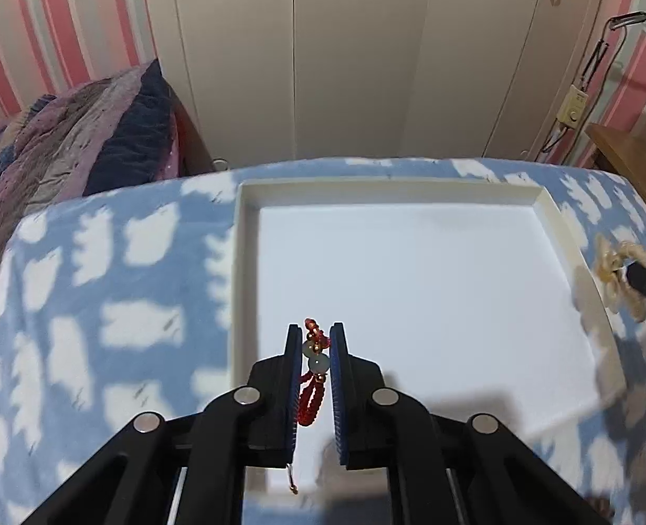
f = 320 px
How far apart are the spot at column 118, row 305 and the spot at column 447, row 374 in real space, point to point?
roughly 26.7 centimetres

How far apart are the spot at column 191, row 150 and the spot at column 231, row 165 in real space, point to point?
roughly 15.8 centimetres

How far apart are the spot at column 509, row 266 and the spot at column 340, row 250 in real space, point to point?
roughly 16.7 centimetres

